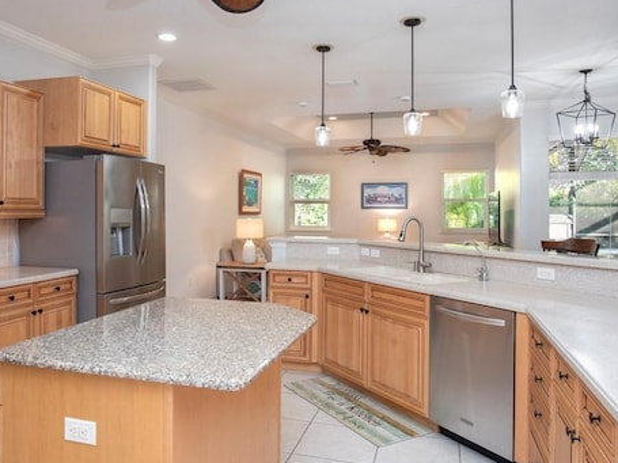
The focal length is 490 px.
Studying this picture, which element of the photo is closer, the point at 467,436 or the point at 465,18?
the point at 467,436

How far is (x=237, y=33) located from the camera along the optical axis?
3.62 meters

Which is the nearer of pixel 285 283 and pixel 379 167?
pixel 285 283

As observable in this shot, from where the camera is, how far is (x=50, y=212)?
3569 mm

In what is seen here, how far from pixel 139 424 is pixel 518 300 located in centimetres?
201

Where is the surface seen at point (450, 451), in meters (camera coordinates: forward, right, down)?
(2.92, 0.81, 1.27)

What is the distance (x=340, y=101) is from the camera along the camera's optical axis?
5.97 metres

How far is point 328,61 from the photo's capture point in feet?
14.2

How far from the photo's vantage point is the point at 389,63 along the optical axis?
442 centimetres

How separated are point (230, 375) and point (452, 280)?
2.36 metres

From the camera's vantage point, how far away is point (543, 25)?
11.7 feet

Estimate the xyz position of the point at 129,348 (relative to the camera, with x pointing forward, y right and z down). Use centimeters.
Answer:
(161, -60, 39)

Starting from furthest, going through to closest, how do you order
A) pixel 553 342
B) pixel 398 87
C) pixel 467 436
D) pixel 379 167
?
pixel 379 167 → pixel 398 87 → pixel 467 436 → pixel 553 342

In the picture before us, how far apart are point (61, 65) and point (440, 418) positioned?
398cm

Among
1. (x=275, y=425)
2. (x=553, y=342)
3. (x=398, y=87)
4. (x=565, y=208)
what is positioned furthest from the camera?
(x=565, y=208)

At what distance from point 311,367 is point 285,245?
1.16 meters

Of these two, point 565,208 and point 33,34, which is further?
point 565,208

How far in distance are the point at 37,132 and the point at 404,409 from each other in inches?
130

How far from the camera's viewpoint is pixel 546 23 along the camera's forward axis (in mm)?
3545

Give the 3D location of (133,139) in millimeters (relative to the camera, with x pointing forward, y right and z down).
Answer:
(4080, -1507, -795)

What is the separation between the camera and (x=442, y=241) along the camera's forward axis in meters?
9.51

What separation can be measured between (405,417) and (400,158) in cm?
694

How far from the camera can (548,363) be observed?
7.02ft
